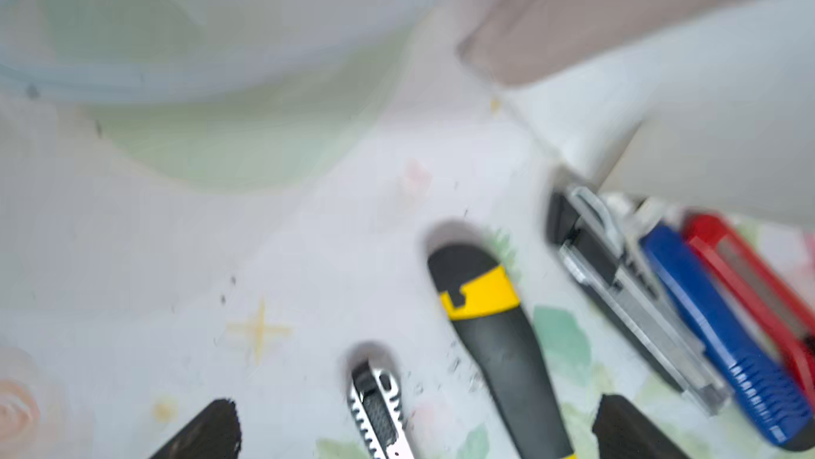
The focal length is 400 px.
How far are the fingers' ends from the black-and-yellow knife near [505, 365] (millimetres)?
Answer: 128 millimetres
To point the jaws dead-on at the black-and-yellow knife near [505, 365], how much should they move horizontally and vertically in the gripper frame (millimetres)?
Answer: right: 44 millimetres, down: 81 millimetres
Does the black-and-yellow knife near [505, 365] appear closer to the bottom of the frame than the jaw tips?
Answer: no
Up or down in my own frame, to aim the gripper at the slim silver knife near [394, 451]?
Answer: down
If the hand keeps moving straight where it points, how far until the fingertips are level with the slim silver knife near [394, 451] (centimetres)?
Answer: 7.4 centimetres
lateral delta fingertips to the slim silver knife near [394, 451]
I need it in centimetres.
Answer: left: 1.5 centimetres
